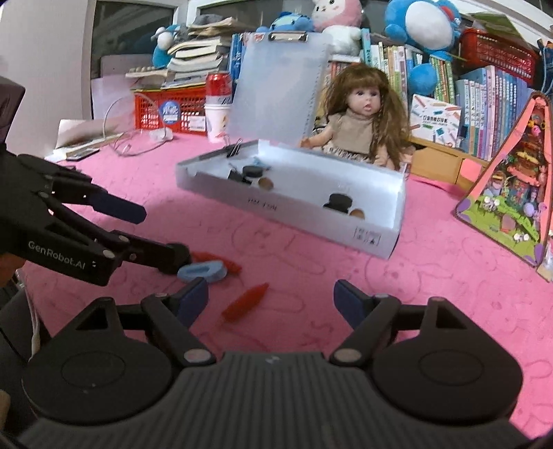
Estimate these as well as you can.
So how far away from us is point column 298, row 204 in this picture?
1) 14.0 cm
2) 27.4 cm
2

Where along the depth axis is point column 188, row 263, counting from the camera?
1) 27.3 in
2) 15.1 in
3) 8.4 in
3

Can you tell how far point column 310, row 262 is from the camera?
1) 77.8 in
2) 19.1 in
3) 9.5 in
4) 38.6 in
3

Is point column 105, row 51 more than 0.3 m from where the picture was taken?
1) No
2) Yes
2

